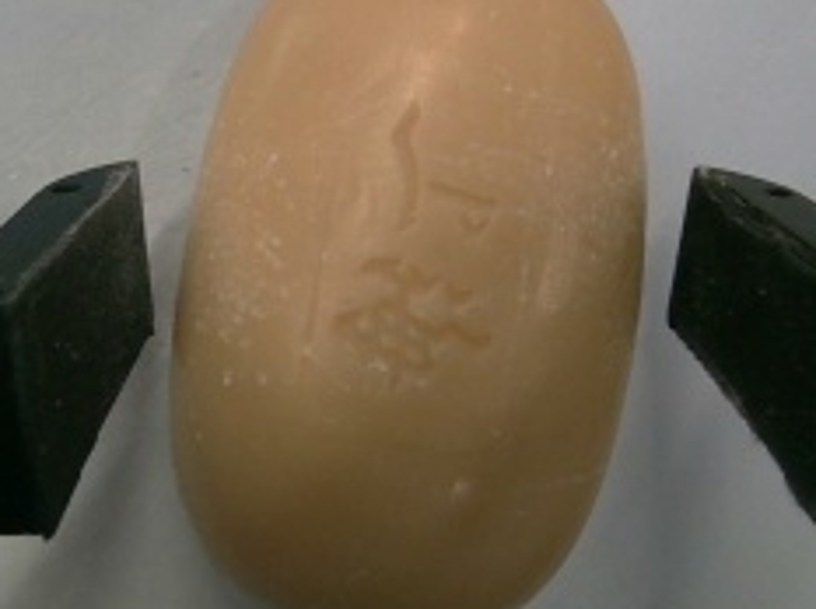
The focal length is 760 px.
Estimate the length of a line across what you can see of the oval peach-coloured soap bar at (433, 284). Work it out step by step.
True span ≈ 5.3 cm
Edges: (191, 244), (636, 318)
Span in the image = √((636 - 191)² + (318 - 244)²) = 451 px
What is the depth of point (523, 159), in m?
0.085
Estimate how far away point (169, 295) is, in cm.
10.0
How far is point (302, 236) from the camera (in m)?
0.083
